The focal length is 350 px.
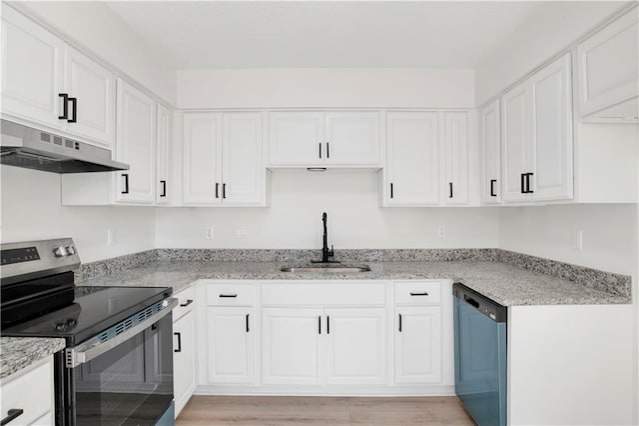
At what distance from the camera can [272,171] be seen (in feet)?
10.00

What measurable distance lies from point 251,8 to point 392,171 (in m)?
1.51

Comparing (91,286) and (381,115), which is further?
(381,115)

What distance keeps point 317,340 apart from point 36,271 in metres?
1.67

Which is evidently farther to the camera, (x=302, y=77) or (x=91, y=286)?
(x=302, y=77)

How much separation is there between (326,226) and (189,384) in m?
1.57

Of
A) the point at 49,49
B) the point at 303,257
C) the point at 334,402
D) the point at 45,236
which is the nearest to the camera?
the point at 49,49

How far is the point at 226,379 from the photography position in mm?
2484

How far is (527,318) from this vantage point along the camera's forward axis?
5.80 feet

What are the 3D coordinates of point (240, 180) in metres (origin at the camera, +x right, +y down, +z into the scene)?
(-0.64, -0.26, 2.80)

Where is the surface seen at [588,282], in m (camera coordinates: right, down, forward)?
(1.52, 0.39, 1.98)

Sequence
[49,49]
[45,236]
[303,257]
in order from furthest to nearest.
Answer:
1. [303,257]
2. [45,236]
3. [49,49]

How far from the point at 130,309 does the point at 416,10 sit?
2.18m

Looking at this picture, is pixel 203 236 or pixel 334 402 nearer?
pixel 334 402

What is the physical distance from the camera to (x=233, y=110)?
9.22ft

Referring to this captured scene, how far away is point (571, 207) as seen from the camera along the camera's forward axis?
85.1 inches

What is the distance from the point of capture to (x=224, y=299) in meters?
2.48

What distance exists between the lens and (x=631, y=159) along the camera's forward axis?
1728 mm

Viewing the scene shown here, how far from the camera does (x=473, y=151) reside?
2.81 m

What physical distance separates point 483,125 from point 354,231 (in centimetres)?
134

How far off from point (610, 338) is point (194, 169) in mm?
2849

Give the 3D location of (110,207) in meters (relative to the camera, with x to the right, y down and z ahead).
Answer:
(-1.49, -0.04, 2.50)

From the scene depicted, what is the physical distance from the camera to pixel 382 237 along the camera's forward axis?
310 cm
